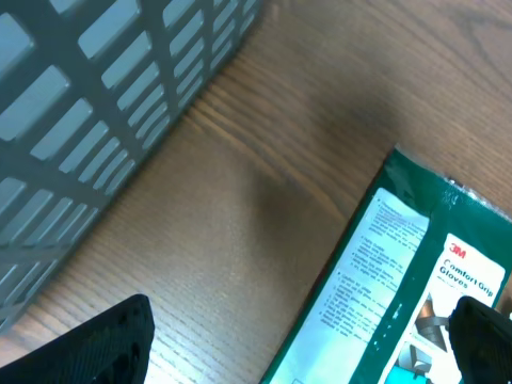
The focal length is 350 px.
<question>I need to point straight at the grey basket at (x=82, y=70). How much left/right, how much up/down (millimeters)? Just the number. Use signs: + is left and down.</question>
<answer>(73, -58)</answer>
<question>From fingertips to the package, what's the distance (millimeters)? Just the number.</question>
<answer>212</answer>
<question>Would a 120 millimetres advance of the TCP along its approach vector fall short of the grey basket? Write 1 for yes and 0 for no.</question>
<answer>0</answer>
